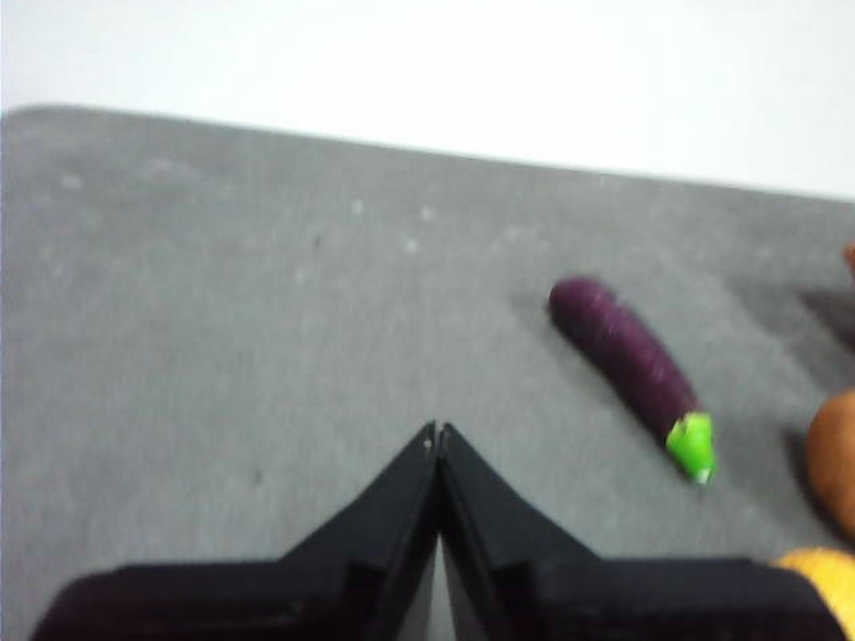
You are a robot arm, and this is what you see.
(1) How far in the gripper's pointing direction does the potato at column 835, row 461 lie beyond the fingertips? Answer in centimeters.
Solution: 14.3 centimeters.
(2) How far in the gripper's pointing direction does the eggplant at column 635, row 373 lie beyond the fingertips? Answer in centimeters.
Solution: 20.9 centimeters.
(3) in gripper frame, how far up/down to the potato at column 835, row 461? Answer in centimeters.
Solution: Down: 9.9 centimeters.
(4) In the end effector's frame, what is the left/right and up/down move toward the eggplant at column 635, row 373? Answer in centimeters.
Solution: Right: 11.6 centimeters, down: 8.2 centimeters.
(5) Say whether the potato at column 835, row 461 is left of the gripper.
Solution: No.
